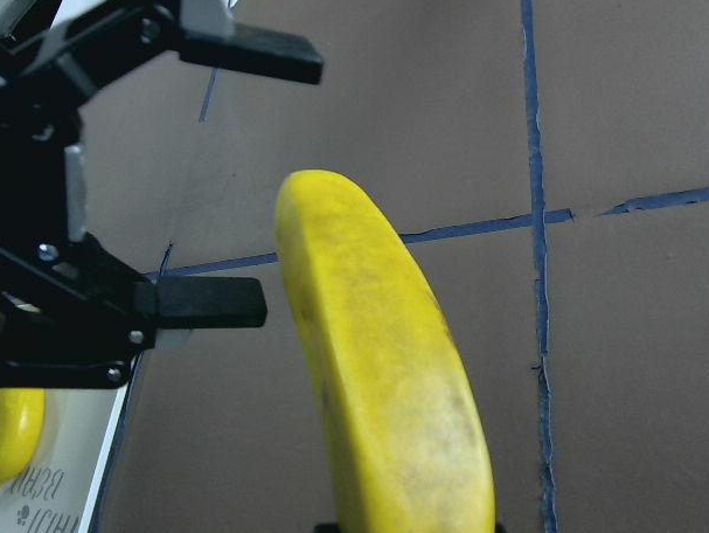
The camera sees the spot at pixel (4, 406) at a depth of 57.9 centimeters.
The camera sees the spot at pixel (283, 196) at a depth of 17.8 centimeters.
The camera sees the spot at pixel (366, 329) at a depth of 13.3 centimeters.
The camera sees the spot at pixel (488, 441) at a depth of 35.6 centimeters.
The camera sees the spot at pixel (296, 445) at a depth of 42.6 centimeters.
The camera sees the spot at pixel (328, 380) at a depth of 12.9 centimeters.
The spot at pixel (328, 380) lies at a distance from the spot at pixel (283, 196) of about 7.2 centimeters.
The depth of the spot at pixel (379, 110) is 52.8 centimeters.
